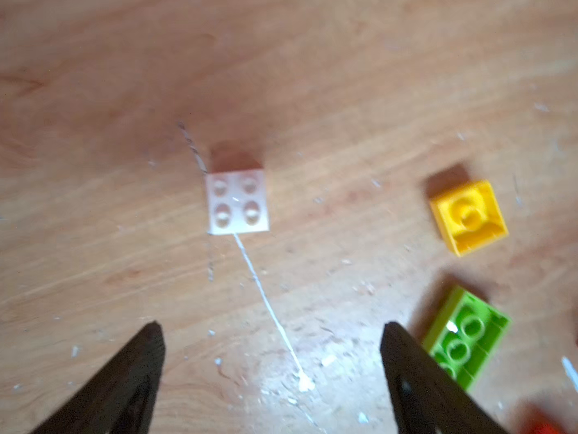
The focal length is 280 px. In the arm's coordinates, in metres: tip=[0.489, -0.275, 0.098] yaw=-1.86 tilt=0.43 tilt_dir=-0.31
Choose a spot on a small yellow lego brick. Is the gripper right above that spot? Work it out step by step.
Small yellow lego brick: pixel (467, 212)
Going straight down, the gripper lands at: (269, 261)
Gap right in the image ≈ 0.117 m
Gap up in the image ≈ 0.030 m
Image right, in the arm's axes = (cos(yaw), sin(yaw)) = (cos(-1.86), sin(-1.86)) = (-0.285, -0.958)
Image up, in the arm's axes = (-sin(yaw), cos(yaw)) = (0.958, -0.285)
Move = gap right * image right + gap up * image up = 0.117 * (-0.285, -0.958) + 0.030 * (0.958, -0.285) = (-0.005, -0.121) m
New position = tip + move = (0.489, -0.275) + (-0.005, -0.121) = (0.484, -0.396) m
Distance to move = sqrt((-0.005)^2 + (-0.121)^2) = 0.121 m
Lined up (within 0.02 m)? 0.121 >= 0.02, so no
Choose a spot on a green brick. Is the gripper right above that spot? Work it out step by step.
Green brick: pixel (469, 327)
Going straight down, the gripper lands at: (269, 261)
Gap right in the image ≈ 0.122 m
Gap up in the image ≈ -0.036 m
Image right, in the arm's axes = (cos(yaw), sin(yaw)) = (cos(-1.86), sin(-1.86)) = (-0.285, -0.958)
Image up, in the arm's axes = (-sin(yaw), cos(yaw)) = (0.958, -0.285)
Move = gap right * image right + gap up * image up = 0.122 * (-0.285, -0.958) + (-0.036) * (0.958, -0.285) = (-0.069, -0.107) m
New position = tip + move = (0.489, -0.275) + (-0.069, -0.107) = (0.420, -0.382) m
Distance to move = sqrt((-0.069)^2 + (-0.107)^2) = 0.127 m
Lined up (within 0.02 m)? 0.127 >= 0.02, so no
